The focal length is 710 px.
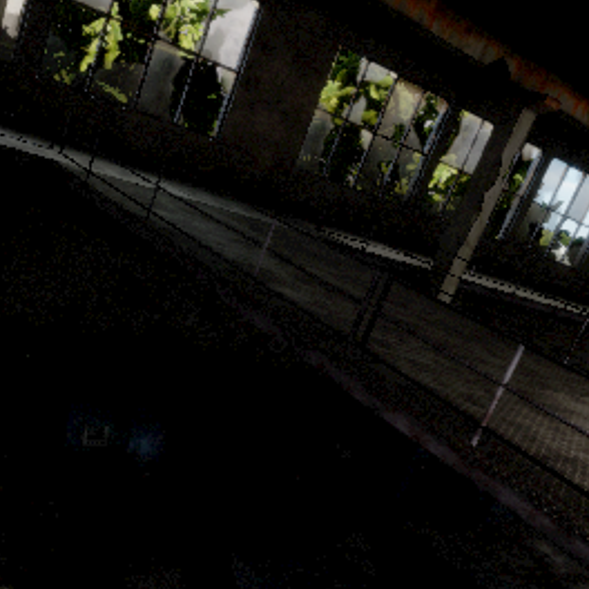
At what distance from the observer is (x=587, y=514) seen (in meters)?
3.88

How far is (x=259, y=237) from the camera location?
10.0 m

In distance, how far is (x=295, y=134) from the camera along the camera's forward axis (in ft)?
50.1

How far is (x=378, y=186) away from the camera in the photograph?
25694 millimetres

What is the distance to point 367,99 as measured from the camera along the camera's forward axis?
2823cm

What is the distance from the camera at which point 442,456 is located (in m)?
4.53

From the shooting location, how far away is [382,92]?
27205 mm

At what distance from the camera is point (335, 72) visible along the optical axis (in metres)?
26.5
